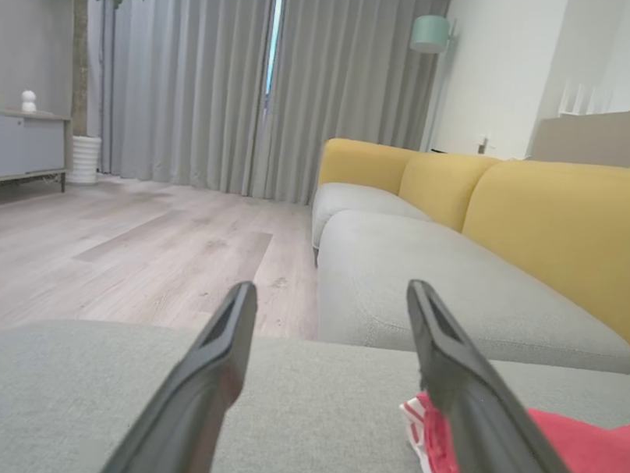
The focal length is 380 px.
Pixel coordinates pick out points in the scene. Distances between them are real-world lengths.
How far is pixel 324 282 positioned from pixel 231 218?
1680mm

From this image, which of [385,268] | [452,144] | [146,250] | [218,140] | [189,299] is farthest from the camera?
[218,140]

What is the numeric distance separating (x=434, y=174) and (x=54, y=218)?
2044 mm

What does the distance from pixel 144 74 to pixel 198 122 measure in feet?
1.96

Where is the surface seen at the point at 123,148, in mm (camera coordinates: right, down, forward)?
(-1757, -803, 3600)

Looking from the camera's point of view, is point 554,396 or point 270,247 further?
point 270,247

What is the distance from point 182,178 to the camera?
367.9 cm

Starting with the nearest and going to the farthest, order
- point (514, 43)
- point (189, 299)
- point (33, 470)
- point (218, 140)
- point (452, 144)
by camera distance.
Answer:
1. point (33, 470)
2. point (189, 299)
3. point (514, 43)
4. point (452, 144)
5. point (218, 140)

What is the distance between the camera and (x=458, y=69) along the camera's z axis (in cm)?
296.1

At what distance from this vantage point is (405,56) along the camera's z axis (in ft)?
11.45

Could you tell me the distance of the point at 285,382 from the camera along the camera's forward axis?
0.35 meters

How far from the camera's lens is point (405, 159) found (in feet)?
9.12

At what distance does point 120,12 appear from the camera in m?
3.36

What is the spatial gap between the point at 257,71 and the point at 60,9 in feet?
4.88

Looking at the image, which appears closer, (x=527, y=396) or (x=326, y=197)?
(x=527, y=396)

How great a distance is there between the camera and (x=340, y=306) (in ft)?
2.52

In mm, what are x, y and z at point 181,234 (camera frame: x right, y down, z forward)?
(-730, -9, 2116)

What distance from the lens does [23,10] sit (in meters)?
2.47

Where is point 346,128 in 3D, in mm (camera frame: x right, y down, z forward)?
(293, -1000, 3610)

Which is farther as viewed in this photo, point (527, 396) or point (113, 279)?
point (113, 279)

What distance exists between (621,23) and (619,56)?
0.16 meters

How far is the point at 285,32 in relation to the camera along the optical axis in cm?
343.6

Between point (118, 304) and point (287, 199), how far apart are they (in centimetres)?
259.9
